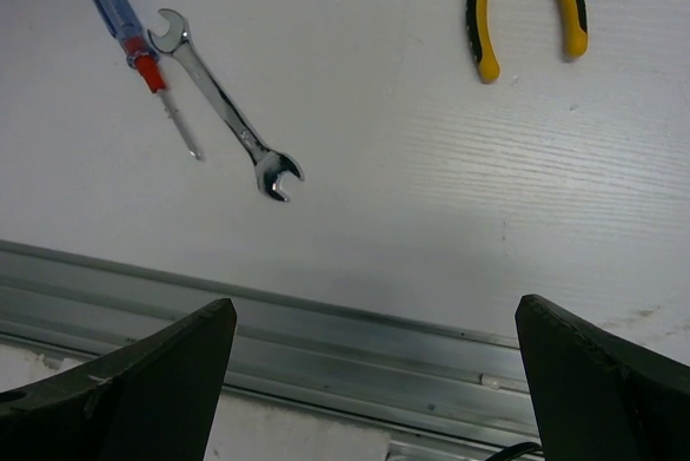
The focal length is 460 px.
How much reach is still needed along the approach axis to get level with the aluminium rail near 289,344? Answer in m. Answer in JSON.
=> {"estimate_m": 0.077}
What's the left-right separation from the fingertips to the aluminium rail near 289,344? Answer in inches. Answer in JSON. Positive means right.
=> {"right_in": -2.3}
